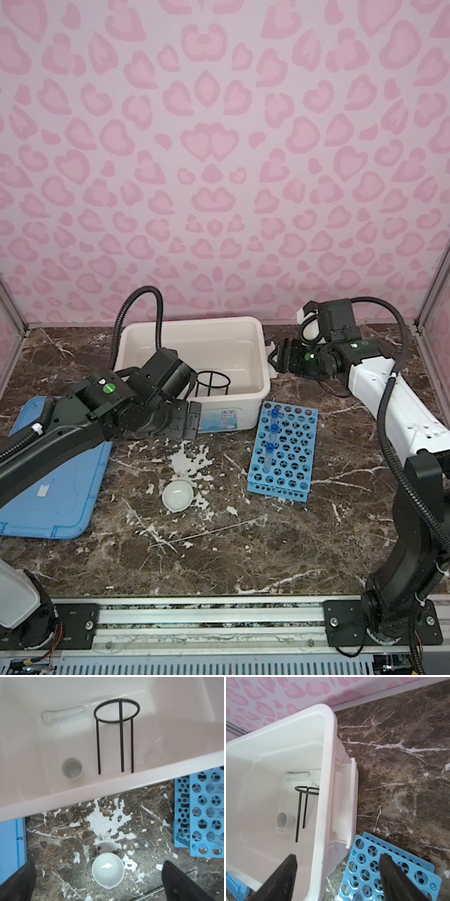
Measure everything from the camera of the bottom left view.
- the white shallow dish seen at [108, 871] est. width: 6.6 centimetres
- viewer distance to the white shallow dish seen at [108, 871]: 26.8 centimetres
